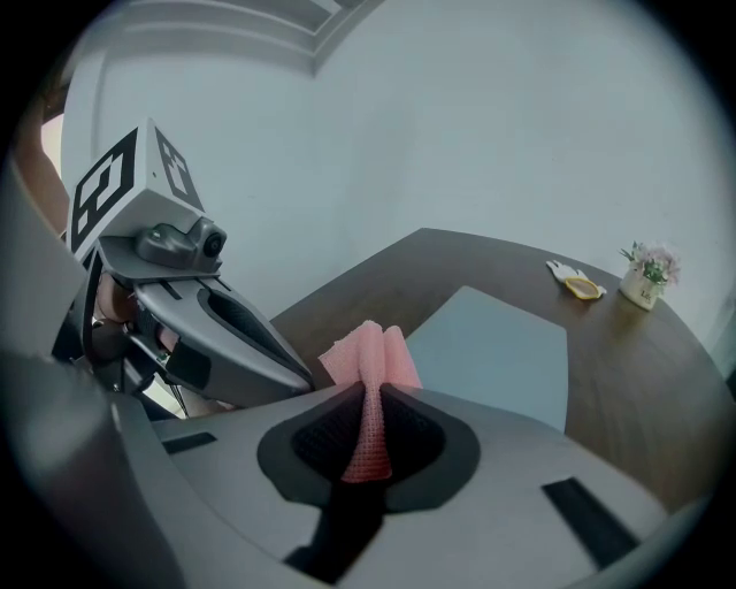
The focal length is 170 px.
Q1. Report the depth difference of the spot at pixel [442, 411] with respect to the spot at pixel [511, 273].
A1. Approx. -246 mm

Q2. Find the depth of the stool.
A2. I can't answer that: there isn't a stool in the photo.

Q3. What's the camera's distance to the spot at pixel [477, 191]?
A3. Approx. 528 mm

